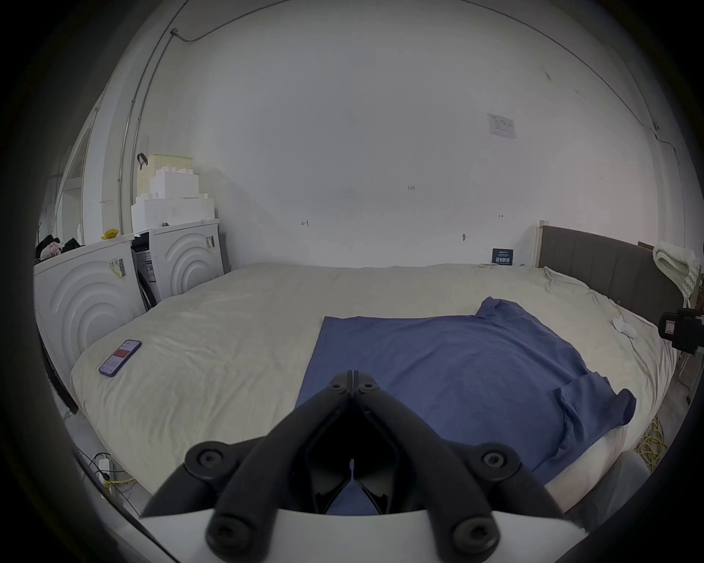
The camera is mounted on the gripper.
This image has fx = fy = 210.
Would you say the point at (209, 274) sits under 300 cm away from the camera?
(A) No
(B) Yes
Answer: (B) Yes
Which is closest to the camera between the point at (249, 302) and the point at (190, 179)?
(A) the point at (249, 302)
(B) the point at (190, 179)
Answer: (A) the point at (249, 302)
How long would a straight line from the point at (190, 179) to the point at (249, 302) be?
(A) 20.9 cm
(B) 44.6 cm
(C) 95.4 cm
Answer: (C) 95.4 cm
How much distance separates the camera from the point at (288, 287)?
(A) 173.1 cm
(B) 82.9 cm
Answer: (B) 82.9 cm
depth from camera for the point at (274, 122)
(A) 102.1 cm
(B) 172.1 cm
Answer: (A) 102.1 cm
